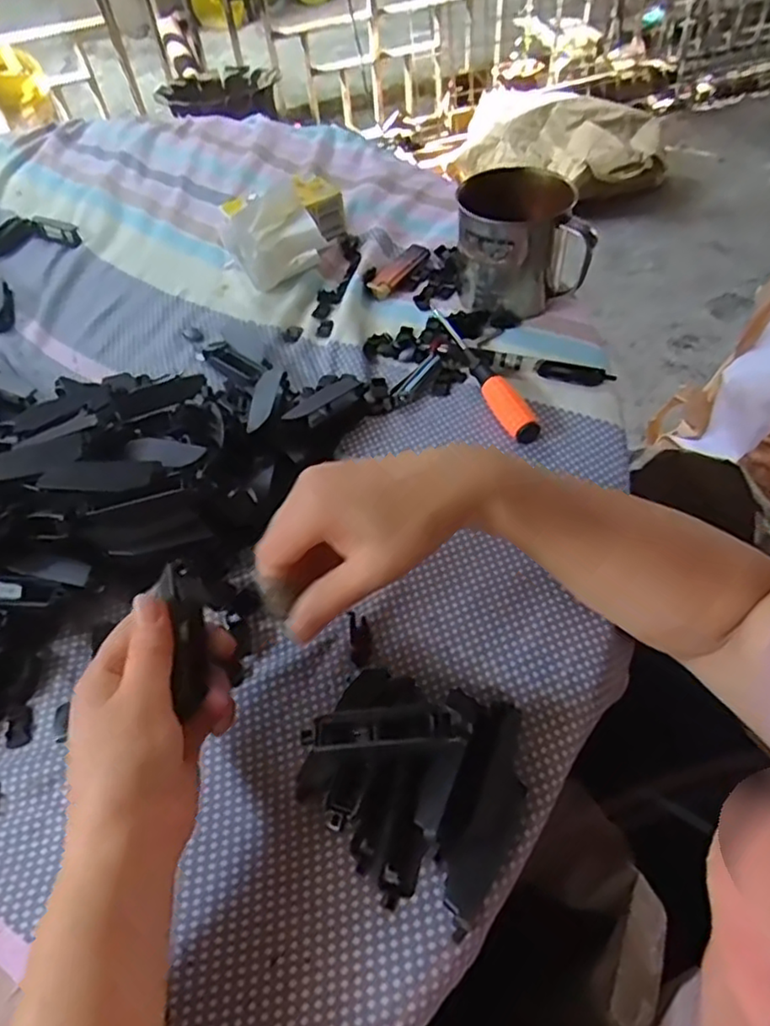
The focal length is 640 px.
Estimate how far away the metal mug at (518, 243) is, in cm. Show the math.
Opposite edges: (525, 166), (525, 320)
True size across the view ~ 12.5 cm
Apparent size = 320 - 166 = 154 px
Distance = focal length * true size / apparent size = 640 * 12.5 / 154 = 51.9 cm
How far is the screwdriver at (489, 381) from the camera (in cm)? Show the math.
Opposite edges: (434, 309), (534, 441)
True size across the view ~ 12.5 cm
Apparent size = sqrt((534 - 434)**2 + (441 - 309)**2) = 166 px
Distance = focal length * true size / apparent size = 640 * 12.5 / 166 = 48.2 cm
